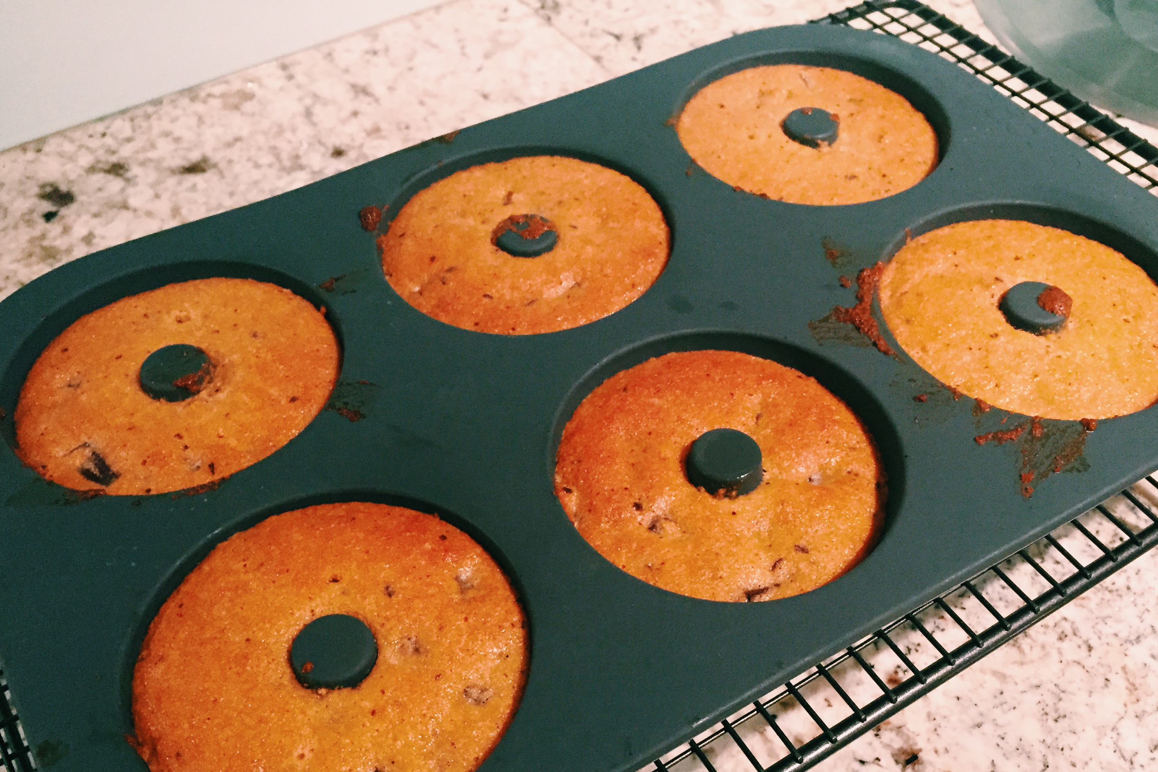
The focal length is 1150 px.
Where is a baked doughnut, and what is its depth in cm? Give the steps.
Pixel: (328, 735)
Opposite edges: (137, 751), (516, 600)
Size in the image = √((516 - 137)² + (751 - 600)²) = 408 px
True size ≈ 8.0 cm
Distance = focal length · true size / size in the image = 1150 · 8.0 / 408 = 22.5 cm
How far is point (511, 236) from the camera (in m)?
0.293
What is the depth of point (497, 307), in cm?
28.5
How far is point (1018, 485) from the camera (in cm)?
24.0
